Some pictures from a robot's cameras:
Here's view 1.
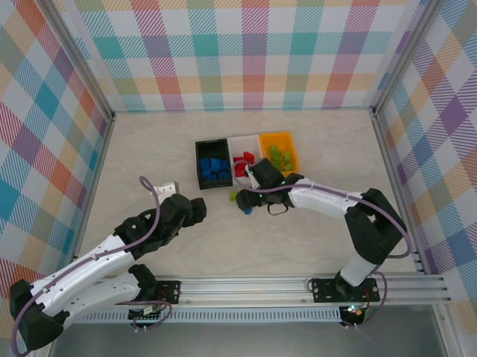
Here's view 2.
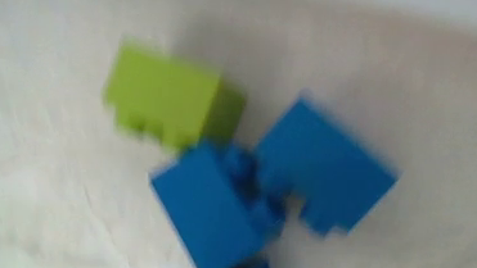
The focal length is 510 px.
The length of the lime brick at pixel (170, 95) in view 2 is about 0.04 m.
